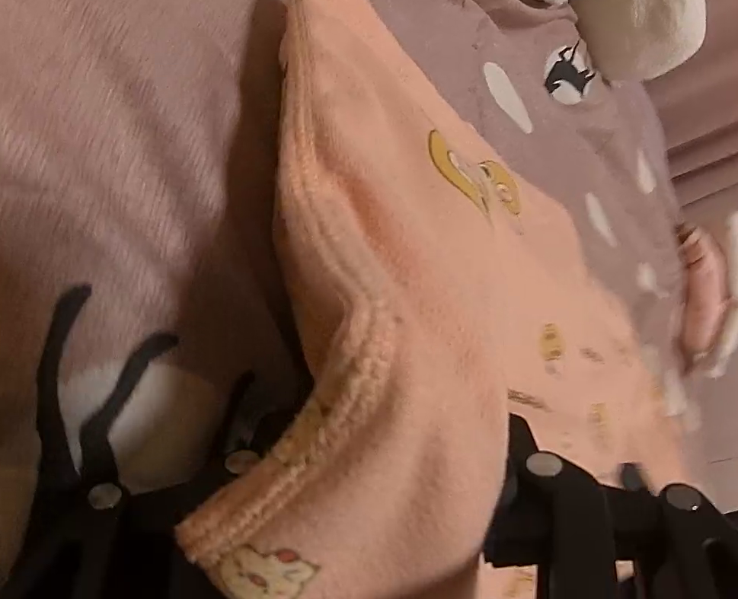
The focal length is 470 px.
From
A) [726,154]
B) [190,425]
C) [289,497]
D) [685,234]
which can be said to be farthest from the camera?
[726,154]

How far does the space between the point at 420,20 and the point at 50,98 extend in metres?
0.229

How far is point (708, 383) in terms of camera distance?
1.074 m

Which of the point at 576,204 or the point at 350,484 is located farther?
the point at 576,204

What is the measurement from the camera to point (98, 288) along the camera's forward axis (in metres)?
0.079

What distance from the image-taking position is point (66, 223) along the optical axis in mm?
76

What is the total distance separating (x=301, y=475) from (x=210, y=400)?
34 mm

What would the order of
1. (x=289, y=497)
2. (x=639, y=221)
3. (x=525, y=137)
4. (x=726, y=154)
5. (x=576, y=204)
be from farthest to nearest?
(x=726, y=154) > (x=639, y=221) > (x=576, y=204) > (x=525, y=137) > (x=289, y=497)

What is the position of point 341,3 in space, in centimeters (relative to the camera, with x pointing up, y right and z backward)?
(9.2, -1.0, -12.6)

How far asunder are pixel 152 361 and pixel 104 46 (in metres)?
0.075

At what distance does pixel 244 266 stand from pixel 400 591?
0.253 ft

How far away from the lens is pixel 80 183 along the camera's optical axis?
7.9cm

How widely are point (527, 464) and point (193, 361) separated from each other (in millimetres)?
70

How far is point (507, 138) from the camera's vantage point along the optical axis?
289 millimetres

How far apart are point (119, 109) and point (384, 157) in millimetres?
63

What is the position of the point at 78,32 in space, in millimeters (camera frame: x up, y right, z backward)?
(61, -70, -82)

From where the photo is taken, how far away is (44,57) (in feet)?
0.244

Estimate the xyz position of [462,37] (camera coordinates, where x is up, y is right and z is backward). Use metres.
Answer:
(0.182, 0.064, -0.285)

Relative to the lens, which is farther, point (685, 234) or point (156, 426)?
point (685, 234)

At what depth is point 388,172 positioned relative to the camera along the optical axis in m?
0.101

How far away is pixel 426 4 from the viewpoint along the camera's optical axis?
0.845 ft

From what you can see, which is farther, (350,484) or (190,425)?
(190,425)

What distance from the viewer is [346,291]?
0.080 metres
